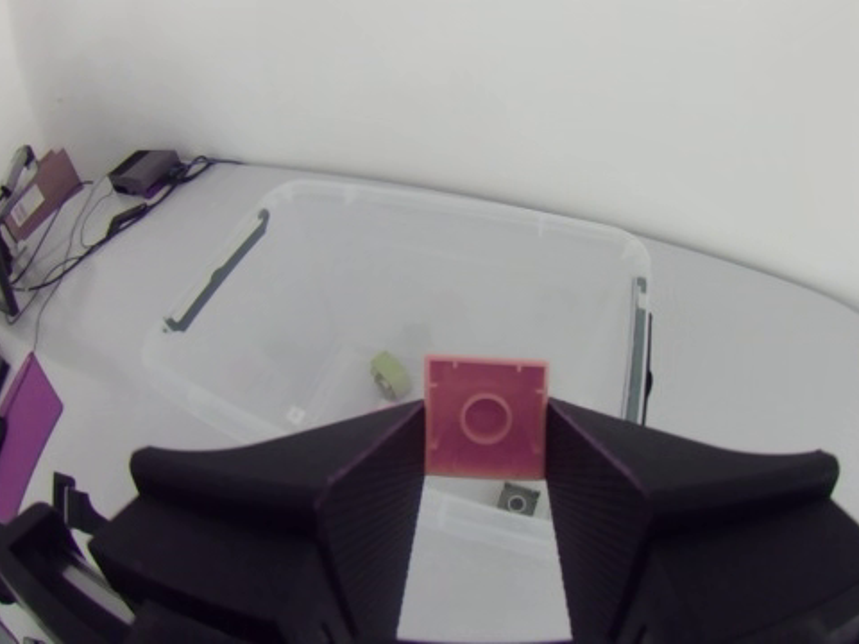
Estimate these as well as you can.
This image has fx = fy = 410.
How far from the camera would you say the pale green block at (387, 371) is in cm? About 34.3 centimeters.
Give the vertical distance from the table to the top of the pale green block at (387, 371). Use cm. About 3.5 centimeters.
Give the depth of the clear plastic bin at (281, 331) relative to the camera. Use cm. About 31.4 centimeters.
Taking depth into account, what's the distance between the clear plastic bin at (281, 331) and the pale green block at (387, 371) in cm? About 9.9 centimeters.
